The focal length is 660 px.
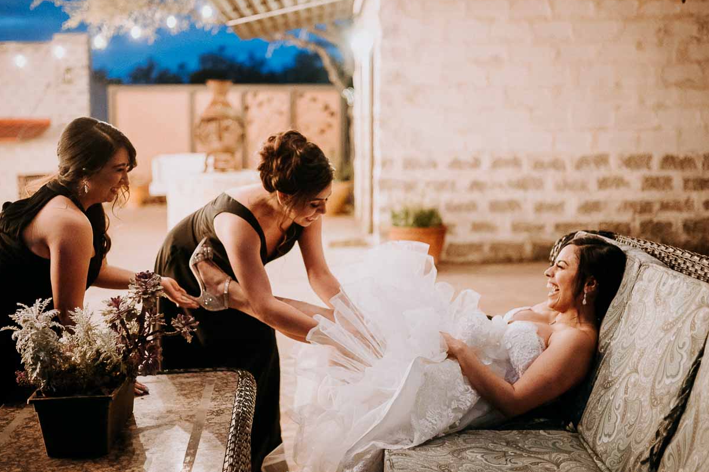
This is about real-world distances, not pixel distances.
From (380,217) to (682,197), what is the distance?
308cm

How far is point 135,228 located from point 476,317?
27.5 ft

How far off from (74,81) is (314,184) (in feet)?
39.9

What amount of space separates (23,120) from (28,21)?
2292 inches

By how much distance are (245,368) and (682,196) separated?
18.8 ft

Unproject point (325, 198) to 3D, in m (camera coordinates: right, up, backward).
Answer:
(-0.10, 0.13, -2.31)

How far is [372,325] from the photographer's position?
2.06 metres

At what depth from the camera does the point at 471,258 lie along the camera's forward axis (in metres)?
6.75

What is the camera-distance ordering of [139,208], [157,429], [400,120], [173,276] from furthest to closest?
1. [139,208]
2. [400,120]
3. [173,276]
4. [157,429]

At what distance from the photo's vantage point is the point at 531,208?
21.9 ft

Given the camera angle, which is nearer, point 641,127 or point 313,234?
point 313,234

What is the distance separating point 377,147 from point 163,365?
14.7 feet

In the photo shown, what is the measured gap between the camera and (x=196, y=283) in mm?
2461

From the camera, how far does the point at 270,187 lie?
2.24m

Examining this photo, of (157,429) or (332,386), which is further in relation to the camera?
(332,386)

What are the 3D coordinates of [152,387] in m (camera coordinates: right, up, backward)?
(-0.62, -0.46, -2.01)

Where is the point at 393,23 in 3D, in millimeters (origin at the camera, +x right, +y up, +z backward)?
(377, 2032, -6332)

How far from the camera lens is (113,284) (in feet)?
7.75

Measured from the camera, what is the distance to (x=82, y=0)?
13026 mm

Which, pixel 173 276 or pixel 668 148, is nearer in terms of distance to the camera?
pixel 173 276

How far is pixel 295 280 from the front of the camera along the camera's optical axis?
611cm

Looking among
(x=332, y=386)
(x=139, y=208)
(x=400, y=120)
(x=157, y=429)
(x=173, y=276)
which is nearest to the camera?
(x=157, y=429)

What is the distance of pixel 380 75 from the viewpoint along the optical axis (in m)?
6.47
